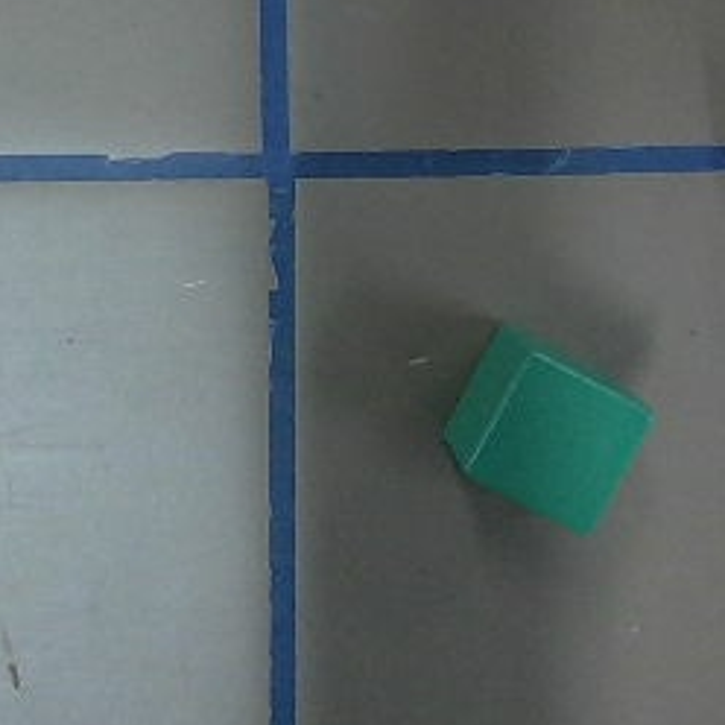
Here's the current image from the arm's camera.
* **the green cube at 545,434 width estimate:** 60mm
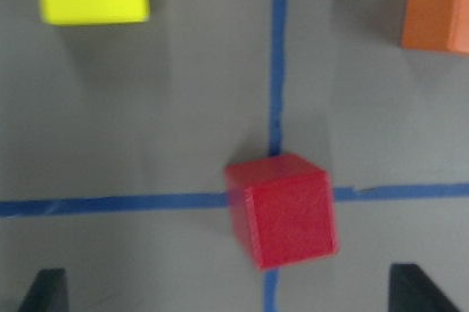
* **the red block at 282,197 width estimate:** 61mm
